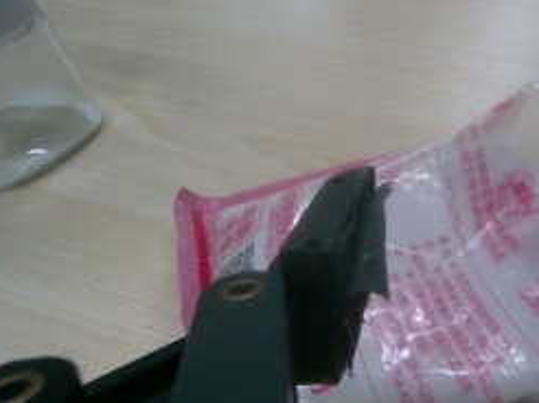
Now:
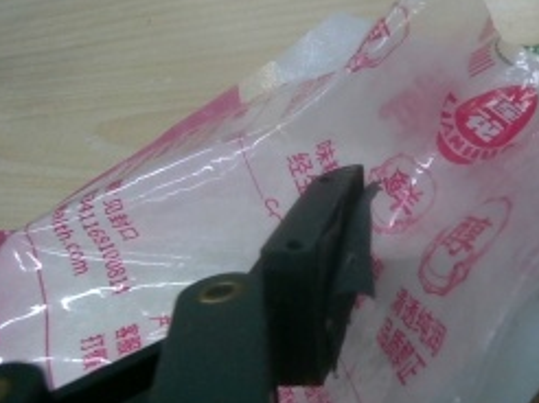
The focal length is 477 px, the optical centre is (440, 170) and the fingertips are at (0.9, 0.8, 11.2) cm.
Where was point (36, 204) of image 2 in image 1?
[193, 180]
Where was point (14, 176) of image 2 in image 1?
[171, 152]
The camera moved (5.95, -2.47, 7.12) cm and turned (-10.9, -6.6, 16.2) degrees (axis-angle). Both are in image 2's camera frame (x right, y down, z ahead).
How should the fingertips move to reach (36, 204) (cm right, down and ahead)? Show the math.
Match in image 1: (193, 180)
Lens distortion: small
Corrected for the turn = (193, 180) rotated by (10.9, 6.6, -16.2) degrees = (258, 150)
Parallax in x = 258 - 36 = 222 px
Pixels from centre = 258 - 440 = -182 px
Depth = (focal length * move right - pixels from centre * move ahead) / parallax = (477 * 5.95 - (-182) * 7.12) / 222 = (2838.15 - (-1295.84)) / 222 = 4133.99 / 222 = 18.6 cm
Right of the camera ≈ -15.9 cm
Down from the camera ≈ 1.4 cm
Offset = (right, down, depth) - fingertips = (-15.9, 1.4, 18.6) - (0.9, 0.8, 11.2) = (-16.8, 0.6, 7.4) cm
Between the fingers? no
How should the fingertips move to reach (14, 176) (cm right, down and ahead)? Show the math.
Match in image 1: (171, 152)
Lens distortion: small
Corrected for the turn = (171, 152) rotated by (10.9, 6.6, -16.2) degrees = (229, 130)
Parallax in x = 229 - 14 = 215 px
Pixels from centre = 229 - 440 = -211 px
Depth = (focal length * move right - pixels from centre * move ahead) / parallax = (477 * 5.95 - (-211) * 7.12) / 215 = (2838.15 - (-1502.32)) / 215 = 4340.47 / 215 = 20.2 cm
Right of the camera ≈ -18.2 cm
Down from the camera ≈ 0.3 cm
Offset = (right, down, depth) - fingertips = (-18.2, 0.3, 20.2) - (0.9, 0.8, 11.2) = (-19.1, -0.5, 9.0) cm
Between the fingers? no
